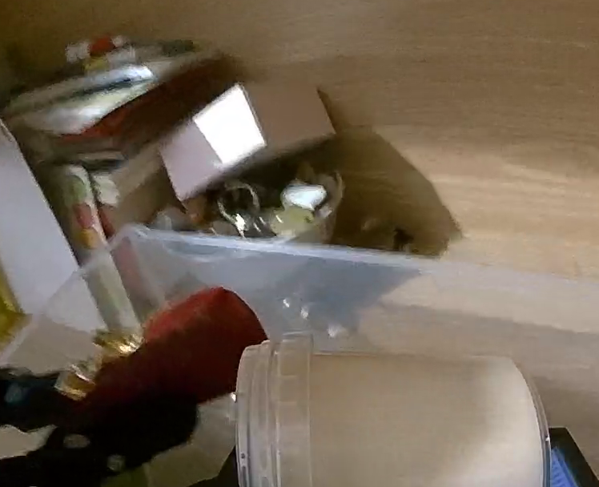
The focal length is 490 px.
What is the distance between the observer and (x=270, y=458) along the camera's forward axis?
8.7 cm

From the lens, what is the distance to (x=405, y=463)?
0.292 ft

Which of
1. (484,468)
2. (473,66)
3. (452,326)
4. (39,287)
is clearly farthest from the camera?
(39,287)

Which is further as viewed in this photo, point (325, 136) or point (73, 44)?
point (73, 44)

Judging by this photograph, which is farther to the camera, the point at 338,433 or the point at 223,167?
the point at 223,167

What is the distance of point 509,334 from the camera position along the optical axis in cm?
16.7

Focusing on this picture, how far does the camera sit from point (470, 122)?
10.16 inches

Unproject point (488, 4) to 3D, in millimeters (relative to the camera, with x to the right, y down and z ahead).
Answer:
(88, -126, 219)

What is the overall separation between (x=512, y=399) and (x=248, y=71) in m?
0.265

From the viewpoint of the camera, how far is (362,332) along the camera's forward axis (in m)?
0.206

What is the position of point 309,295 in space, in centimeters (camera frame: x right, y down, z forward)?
(0.4, 2.2, 20.8)

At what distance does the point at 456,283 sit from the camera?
0.541 feet

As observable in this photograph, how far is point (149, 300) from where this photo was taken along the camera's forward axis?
25.4 cm

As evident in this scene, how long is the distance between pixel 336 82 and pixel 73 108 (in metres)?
0.151

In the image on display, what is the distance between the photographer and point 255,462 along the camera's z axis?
8.8 centimetres

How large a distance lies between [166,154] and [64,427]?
0.592ft

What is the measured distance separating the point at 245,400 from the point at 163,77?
21.2cm
